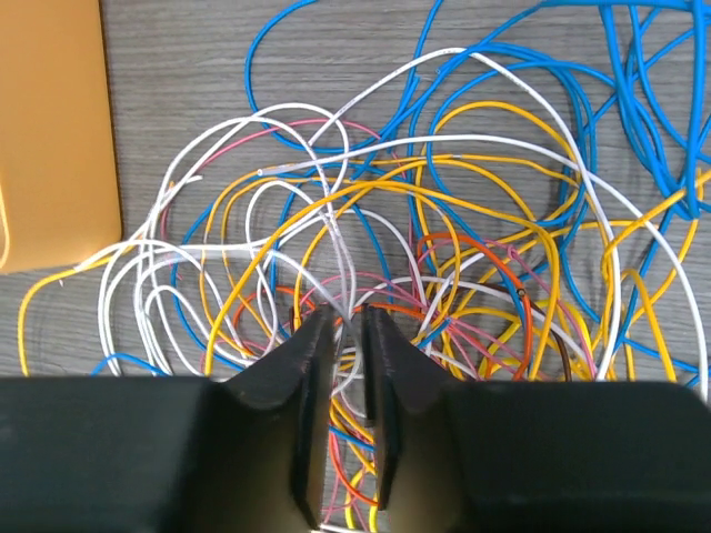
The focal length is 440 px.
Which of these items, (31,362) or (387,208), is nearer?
(387,208)

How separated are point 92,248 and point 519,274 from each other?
18.1 cm

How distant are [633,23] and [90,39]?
218 millimetres

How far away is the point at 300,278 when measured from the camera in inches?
7.17

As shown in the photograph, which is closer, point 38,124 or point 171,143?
point 38,124

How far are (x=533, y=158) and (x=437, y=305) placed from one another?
0.223 ft

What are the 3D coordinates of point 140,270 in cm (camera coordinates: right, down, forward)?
(-10.0, 0.2, 20.0)

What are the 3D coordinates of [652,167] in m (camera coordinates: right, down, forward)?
(0.103, -0.034, 0.150)

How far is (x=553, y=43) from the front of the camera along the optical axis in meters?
0.16

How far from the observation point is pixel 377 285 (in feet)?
0.60

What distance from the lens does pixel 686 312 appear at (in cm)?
16.1

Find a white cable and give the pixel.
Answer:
(347, 281)

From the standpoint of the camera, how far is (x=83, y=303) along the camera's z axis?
21.5 centimetres

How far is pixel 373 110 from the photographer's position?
0.18 meters

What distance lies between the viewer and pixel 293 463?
61 mm

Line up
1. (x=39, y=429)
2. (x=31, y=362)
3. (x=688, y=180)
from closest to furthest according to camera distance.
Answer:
(x=39, y=429) → (x=688, y=180) → (x=31, y=362)

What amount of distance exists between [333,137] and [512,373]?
120 millimetres

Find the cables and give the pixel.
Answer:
[467,200]

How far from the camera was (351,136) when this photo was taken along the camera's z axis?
0.18 meters
